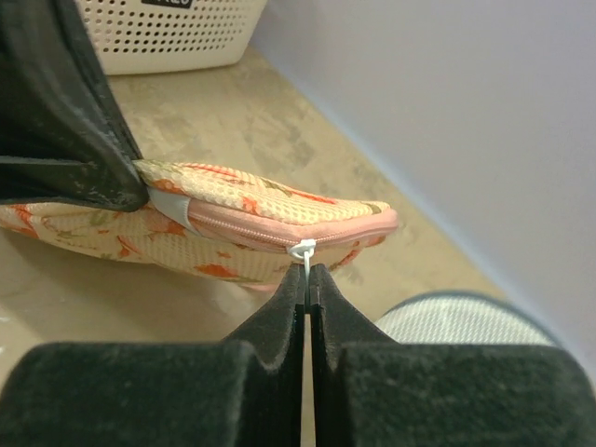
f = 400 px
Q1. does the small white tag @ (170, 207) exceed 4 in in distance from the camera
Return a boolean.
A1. True

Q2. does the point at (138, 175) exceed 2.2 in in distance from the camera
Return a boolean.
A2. True

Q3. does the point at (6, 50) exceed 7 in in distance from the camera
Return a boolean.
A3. False

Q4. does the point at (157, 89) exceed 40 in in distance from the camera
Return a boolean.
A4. False

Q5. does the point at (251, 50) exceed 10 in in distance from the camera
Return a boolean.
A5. True

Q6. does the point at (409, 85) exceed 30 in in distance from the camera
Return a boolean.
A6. False

